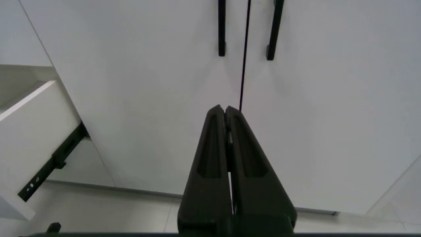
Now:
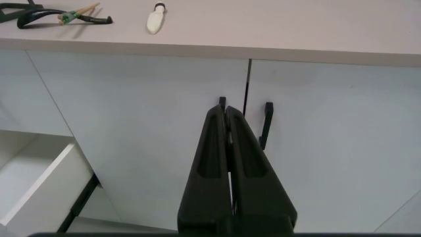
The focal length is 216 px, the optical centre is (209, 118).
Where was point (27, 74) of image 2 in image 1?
out of view
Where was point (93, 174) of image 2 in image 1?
[81, 123]
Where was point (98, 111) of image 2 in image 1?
[77, 18]
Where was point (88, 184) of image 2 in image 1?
[74, 131]
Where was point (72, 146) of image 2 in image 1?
[53, 82]
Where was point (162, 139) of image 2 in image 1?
[153, 52]
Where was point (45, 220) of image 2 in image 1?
[20, 157]
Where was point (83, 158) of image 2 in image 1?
[67, 99]
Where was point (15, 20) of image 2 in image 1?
out of view
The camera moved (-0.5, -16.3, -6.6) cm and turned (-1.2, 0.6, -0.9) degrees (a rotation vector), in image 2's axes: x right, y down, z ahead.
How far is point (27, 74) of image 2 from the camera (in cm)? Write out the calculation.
Same point in image 1: out of view, so can't triangulate
Estimated depth ~ 38.5 cm
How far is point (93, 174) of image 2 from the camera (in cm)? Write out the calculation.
Same point in image 1: (81, 123)
Lens distortion: small
Without the rotation = (81, 123) rotated by (1.2, -0.6, 0.9) degrees = (78, 116)
Shift in y = 116 - 174 = -58 px
Pixels from centre = 116 - 118 = -2 px
Depth = (focal length * move down - pixels from centre * move ahead) / shift = (216 * (-16.3) - (-2) * (-6.6)) / (-58) = (-3520.8 - 13.2) / (-58) = -3534 / (-58) = 60.9 cm
